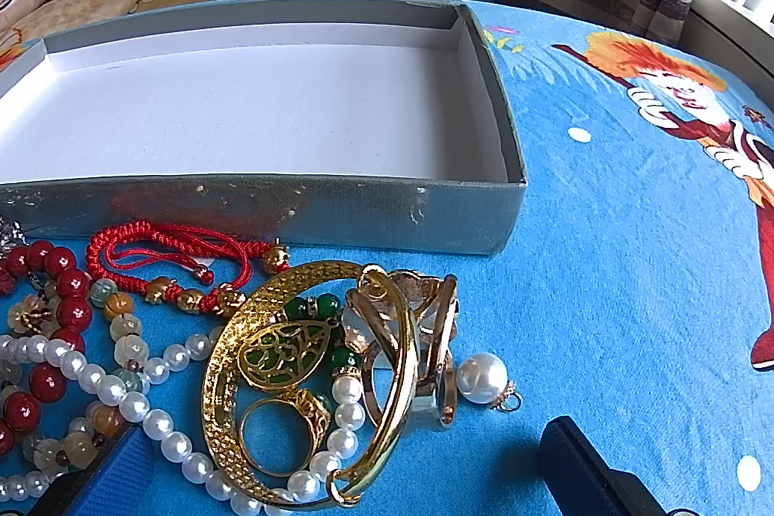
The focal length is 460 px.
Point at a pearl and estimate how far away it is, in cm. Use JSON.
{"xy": [484, 373], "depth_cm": 11.4}
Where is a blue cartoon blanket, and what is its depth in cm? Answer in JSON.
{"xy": [683, 292], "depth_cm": 14.1}
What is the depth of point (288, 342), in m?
0.123
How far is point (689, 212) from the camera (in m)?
0.169
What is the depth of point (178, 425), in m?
0.115
